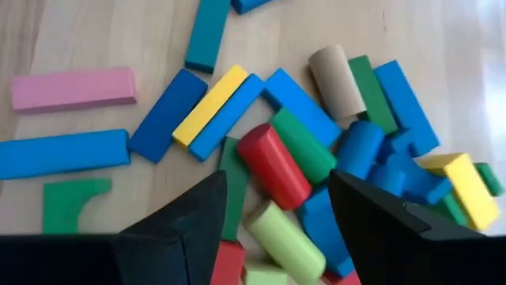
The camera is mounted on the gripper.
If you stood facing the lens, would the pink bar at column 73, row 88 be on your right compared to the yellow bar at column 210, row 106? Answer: yes
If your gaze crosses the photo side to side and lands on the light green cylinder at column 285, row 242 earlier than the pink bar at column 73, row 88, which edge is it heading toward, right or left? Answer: left
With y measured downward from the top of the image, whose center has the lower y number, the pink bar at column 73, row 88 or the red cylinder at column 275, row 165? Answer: the pink bar
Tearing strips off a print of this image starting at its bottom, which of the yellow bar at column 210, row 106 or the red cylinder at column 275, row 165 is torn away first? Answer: the red cylinder
